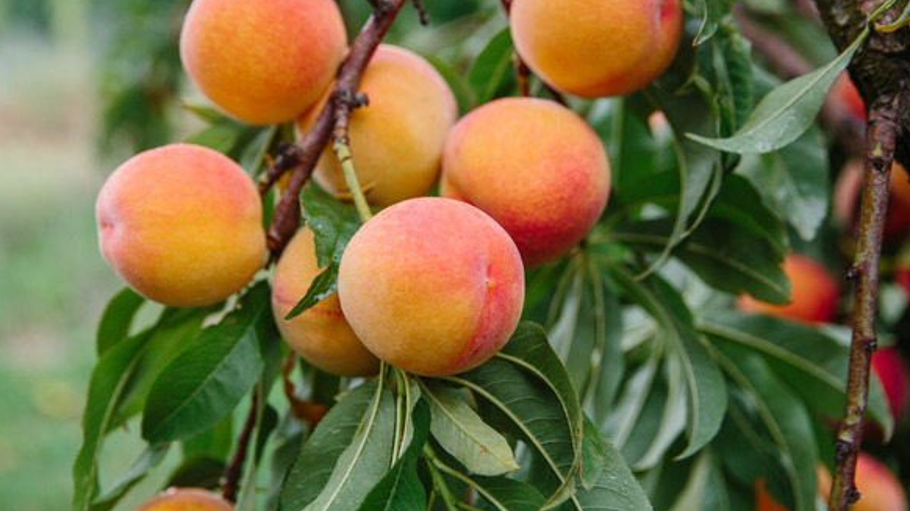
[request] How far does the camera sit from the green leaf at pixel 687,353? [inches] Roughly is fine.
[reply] 22 inches.
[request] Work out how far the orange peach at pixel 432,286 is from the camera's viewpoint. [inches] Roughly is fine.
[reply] 17 inches.
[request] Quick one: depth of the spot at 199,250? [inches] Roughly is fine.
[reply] 19 inches.
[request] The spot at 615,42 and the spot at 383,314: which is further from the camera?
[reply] The spot at 615,42.
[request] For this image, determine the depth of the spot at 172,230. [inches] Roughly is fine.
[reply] 19 inches.
